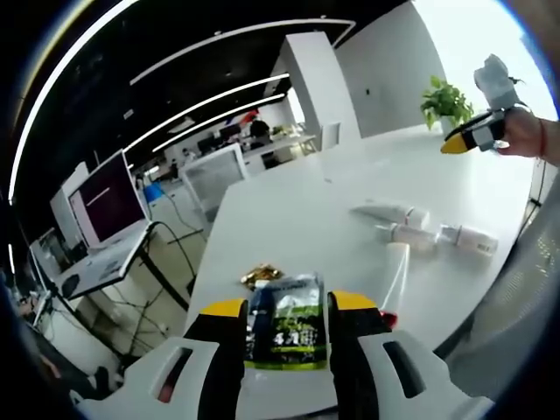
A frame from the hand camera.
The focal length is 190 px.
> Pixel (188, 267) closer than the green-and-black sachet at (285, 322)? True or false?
False.
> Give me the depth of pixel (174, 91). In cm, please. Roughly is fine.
293
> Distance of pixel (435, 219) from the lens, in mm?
278
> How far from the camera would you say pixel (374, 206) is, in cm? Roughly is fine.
37
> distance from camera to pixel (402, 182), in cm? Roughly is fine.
45
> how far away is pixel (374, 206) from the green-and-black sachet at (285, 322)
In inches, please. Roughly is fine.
12
